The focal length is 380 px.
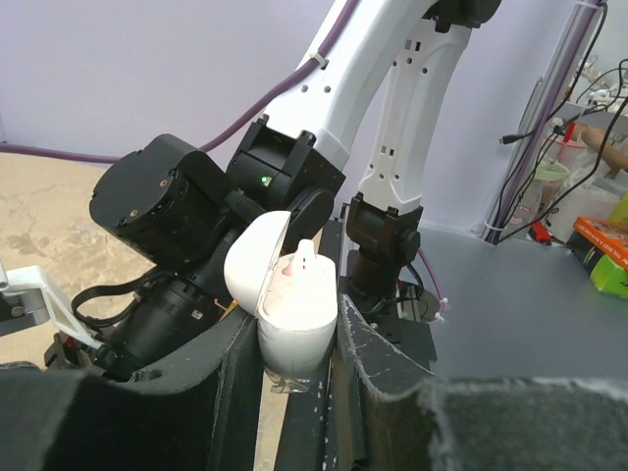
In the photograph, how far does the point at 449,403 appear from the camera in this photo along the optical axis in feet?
0.103

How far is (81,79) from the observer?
0.728 metres

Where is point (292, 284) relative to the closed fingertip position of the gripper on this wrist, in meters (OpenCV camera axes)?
(-0.001, -0.010, -0.026)

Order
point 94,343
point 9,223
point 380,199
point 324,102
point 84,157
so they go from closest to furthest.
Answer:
point 94,343
point 324,102
point 380,199
point 9,223
point 84,157

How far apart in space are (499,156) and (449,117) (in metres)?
0.124

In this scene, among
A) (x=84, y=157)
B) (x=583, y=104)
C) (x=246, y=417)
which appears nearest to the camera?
(x=246, y=417)

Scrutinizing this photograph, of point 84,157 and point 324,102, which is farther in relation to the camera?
point 84,157

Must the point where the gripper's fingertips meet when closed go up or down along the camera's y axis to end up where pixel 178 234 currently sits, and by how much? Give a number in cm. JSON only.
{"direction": "up", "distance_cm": 2.7}

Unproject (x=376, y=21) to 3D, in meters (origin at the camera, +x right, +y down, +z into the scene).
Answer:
(0.039, -0.152, 0.266)

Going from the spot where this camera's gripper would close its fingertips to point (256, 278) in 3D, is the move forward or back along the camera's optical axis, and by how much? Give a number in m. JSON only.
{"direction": "back", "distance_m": 0.042}

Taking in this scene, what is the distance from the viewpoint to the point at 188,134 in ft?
2.476

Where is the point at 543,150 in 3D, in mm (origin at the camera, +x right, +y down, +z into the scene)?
(410, -162, 697)

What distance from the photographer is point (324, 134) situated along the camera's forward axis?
0.270 metres

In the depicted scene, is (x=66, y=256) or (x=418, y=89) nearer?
(x=418, y=89)

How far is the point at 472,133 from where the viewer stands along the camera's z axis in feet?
2.296

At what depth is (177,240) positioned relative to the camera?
0.713ft

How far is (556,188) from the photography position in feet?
2.551

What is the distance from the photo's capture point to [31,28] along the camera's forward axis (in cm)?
69.6

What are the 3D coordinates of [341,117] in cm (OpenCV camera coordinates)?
(1.6, -8.8, 27.8)

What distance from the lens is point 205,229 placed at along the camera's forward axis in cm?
22.8

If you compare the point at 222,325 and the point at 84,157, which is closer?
the point at 222,325

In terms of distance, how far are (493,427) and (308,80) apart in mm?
282

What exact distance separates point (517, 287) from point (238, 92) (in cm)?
59.8

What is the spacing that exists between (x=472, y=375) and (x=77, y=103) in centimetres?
84.4

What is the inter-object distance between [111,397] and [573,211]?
0.929m

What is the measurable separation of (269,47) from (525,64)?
0.437 meters

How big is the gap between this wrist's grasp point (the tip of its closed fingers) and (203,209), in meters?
0.107
